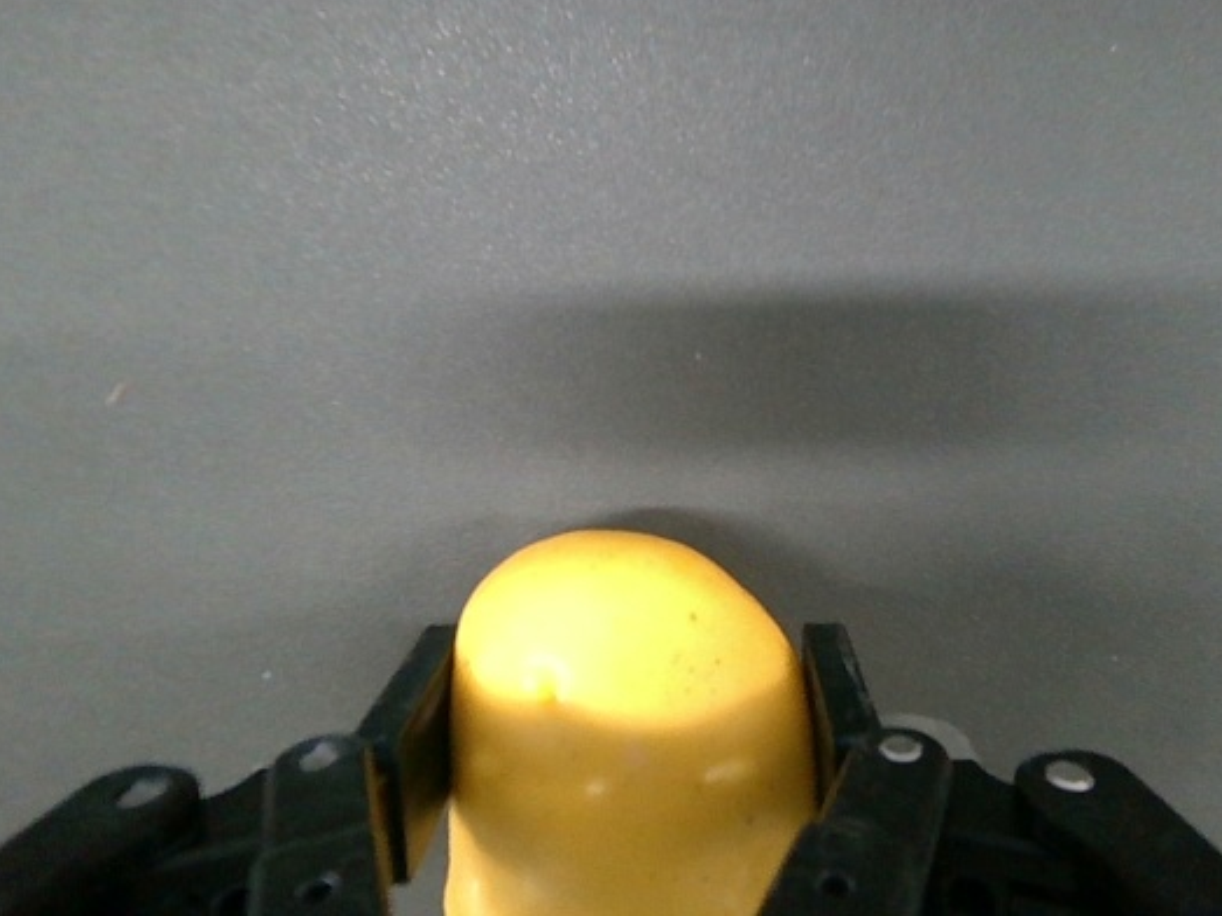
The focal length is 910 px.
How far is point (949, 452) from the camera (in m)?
0.166
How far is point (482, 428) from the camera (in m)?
0.165
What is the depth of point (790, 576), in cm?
16.9
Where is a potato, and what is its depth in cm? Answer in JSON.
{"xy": [620, 718], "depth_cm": 12.5}
